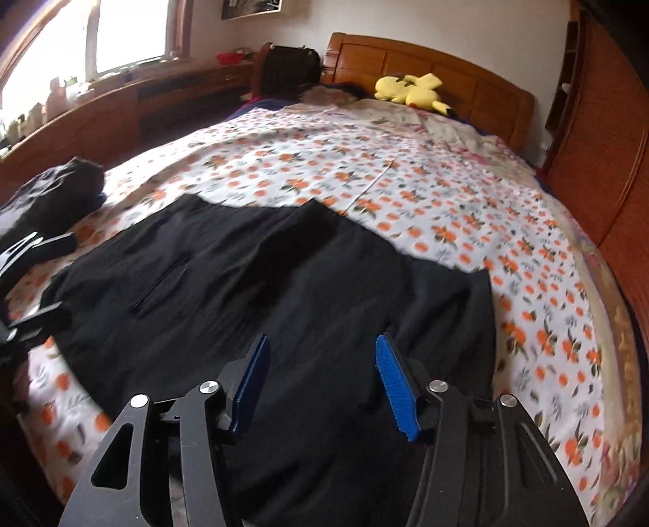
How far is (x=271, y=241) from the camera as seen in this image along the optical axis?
25.6 centimetres

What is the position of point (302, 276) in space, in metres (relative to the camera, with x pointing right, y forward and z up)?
(-0.022, 0.248, -0.001)

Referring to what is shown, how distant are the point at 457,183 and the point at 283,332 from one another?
611mm

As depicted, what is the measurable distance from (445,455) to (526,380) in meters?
0.286

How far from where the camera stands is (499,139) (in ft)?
3.505

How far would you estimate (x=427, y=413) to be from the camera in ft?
0.218

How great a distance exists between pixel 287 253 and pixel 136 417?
0.220 m

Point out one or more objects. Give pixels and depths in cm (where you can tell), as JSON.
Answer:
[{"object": "desk", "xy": [122, 97]}, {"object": "zip pocket", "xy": [162, 280], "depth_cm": 21.7}]

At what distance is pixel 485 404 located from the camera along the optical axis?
6.6 cm

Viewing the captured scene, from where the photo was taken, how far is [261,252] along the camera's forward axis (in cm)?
24.4

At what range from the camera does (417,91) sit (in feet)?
3.667

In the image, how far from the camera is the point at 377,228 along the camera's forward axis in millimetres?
372

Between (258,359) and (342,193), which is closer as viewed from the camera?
(258,359)

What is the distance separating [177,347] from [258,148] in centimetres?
53.0

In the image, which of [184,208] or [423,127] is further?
[423,127]

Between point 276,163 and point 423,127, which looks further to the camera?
point 423,127

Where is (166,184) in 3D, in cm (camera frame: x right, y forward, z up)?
(-31.9, 40.5, 18.5)

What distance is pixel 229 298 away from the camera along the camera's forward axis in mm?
209
